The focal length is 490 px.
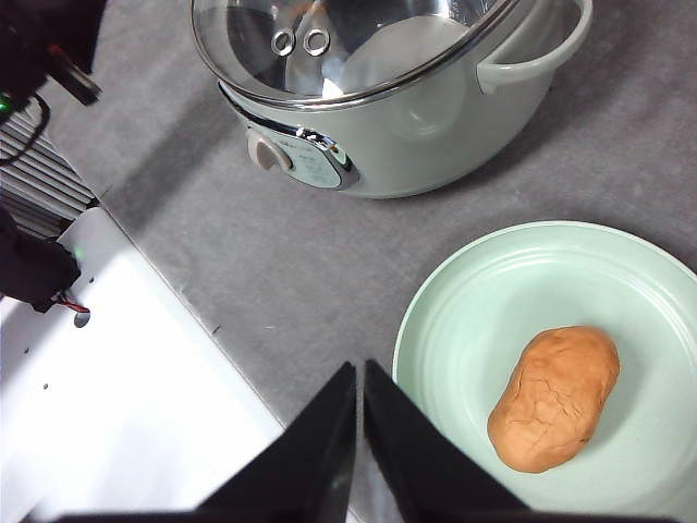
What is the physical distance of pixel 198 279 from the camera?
0.44 meters

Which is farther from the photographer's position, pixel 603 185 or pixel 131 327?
pixel 131 327

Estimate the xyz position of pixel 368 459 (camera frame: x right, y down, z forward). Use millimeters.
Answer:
(7, 138, 342)

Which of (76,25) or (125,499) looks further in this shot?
(125,499)

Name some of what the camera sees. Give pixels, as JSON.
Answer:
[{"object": "glass lid", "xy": [349, 48]}]

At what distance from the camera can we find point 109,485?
40.3 centimetres

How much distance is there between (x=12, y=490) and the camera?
433 mm

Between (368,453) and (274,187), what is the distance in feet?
1.21

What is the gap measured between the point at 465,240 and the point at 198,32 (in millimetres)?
240

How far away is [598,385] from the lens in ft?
0.86

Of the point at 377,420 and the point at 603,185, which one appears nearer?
the point at 377,420

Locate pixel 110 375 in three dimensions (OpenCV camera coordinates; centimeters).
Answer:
(-22.0, 10.2, 44.0)

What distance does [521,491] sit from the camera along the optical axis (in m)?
0.30

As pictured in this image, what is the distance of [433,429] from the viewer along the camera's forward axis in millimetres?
90

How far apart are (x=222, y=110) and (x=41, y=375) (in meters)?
0.31

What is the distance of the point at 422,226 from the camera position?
387mm

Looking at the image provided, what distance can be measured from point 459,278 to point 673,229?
0.463 feet

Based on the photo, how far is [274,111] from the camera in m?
0.30
